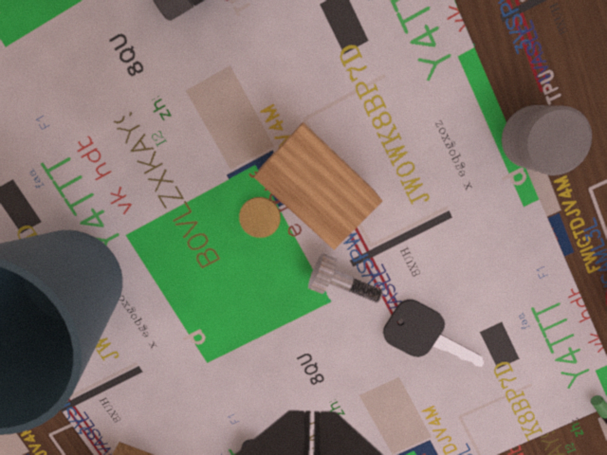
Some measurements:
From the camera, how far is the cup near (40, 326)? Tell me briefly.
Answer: Roughly 25.9 cm from the viewpoint.
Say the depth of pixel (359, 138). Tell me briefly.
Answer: Pixel (359, 138) sits about 25.0 cm away.
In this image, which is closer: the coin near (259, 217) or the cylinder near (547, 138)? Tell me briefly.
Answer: The cylinder is closer to the camera.
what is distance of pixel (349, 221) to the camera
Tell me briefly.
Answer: Roughly 22.9 cm.
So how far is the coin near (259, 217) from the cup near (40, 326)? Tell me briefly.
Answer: ~12.4 cm
